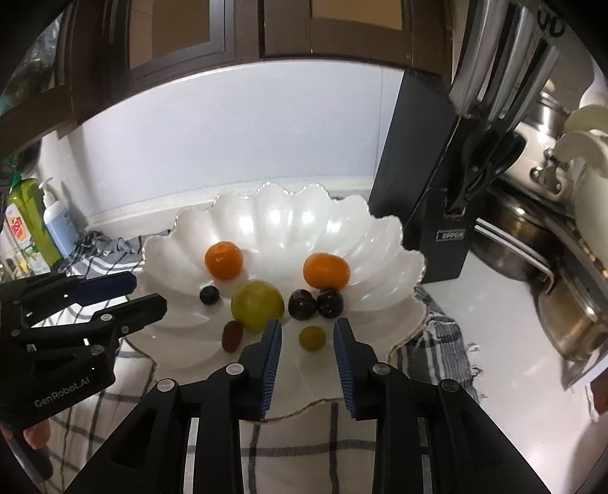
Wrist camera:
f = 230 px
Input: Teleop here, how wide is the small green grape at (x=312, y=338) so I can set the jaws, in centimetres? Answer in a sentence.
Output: To fit around the small green grape at (x=312, y=338), the fingers should spread 2.3 centimetres.
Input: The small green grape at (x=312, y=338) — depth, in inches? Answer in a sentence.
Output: The z-distance from the camera to the small green grape at (x=312, y=338) is 7.4 inches.
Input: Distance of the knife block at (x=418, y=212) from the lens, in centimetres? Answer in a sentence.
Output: The knife block at (x=418, y=212) appears at a camera distance of 21.3 centimetres.
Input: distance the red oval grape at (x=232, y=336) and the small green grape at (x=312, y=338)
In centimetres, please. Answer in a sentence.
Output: From the red oval grape at (x=232, y=336) to the small green grape at (x=312, y=338) it is 6.8 centimetres.
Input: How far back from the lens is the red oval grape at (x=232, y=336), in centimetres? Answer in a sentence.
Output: Relative to the camera, the red oval grape at (x=232, y=336) sits at a depth of 18.4 centimetres.
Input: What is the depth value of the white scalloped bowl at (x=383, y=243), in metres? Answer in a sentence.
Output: In this image, the depth of the white scalloped bowl at (x=383, y=243) is roughly 0.240 metres.
